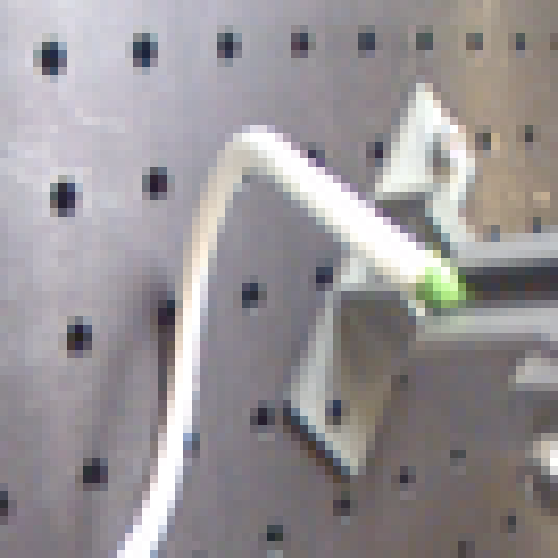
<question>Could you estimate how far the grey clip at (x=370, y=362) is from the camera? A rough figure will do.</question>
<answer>~25 cm</answer>
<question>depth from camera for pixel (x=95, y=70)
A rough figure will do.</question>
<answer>~20 cm</answer>
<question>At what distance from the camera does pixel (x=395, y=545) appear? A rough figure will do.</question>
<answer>~26 cm</answer>
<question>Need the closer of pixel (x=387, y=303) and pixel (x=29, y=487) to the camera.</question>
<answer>Pixel (x=29, y=487)</answer>
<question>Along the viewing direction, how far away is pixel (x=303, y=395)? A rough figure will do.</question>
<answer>~23 cm</answer>
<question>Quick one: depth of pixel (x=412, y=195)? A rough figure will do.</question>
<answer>~24 cm</answer>
